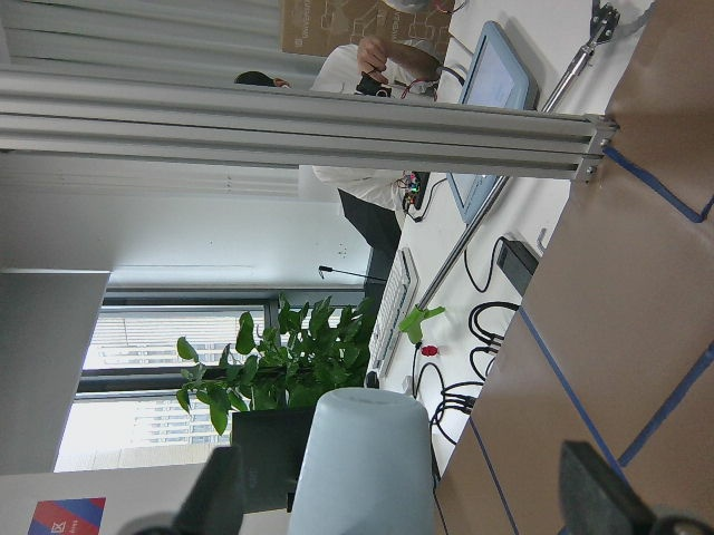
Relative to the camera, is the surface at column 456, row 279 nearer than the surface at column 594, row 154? no
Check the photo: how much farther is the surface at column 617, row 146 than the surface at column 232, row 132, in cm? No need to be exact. Taking the surface at column 232, row 132 as the reference, the surface at column 617, row 146 is farther away by 7 centimetres.
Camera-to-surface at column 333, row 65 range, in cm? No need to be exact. The camera sees the surface at column 333, row 65 at a depth of 157 centimetres.
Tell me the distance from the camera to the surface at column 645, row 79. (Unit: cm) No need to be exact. From the lens, the surface at column 645, row 79 is about 48 centimetres away.
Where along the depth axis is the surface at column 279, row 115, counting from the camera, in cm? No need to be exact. The surface at column 279, row 115 sits 45 centimetres from the camera.
